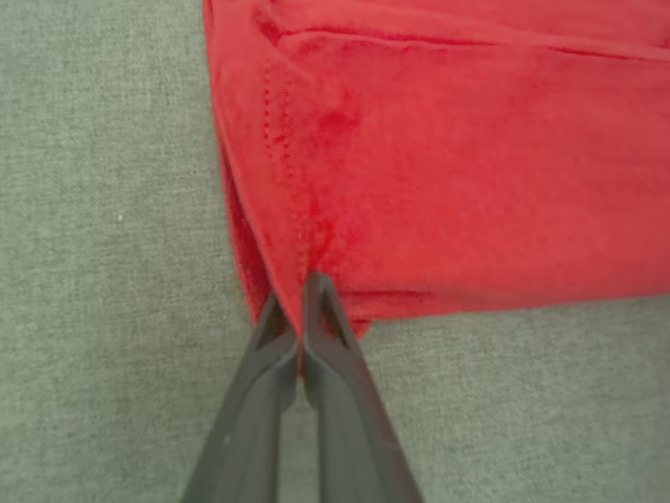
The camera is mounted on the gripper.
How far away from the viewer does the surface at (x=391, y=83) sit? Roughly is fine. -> Roughly 12 centimeters
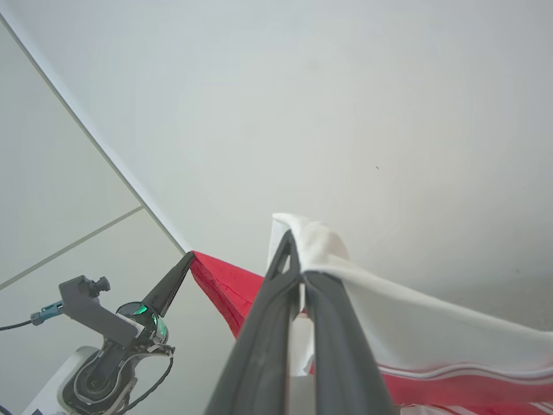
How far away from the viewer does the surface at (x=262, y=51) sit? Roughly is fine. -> Roughly 60 centimeters
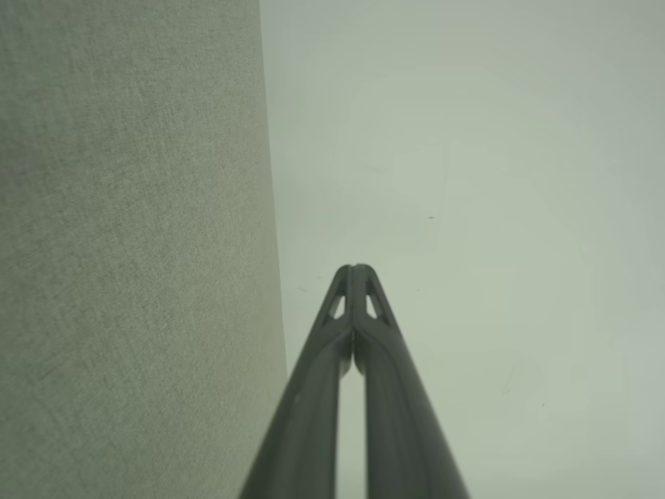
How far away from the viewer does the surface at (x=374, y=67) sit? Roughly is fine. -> Roughly 50 centimeters
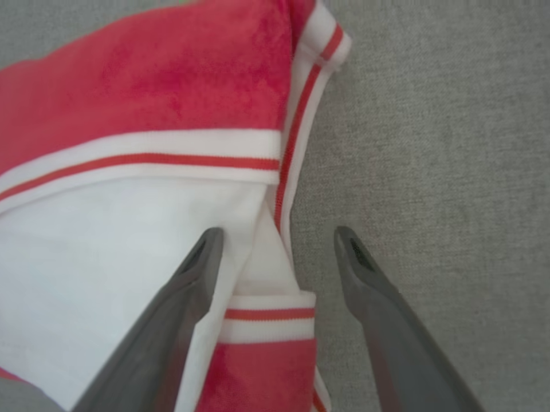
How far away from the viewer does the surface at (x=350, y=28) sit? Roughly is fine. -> Roughly 11 centimeters
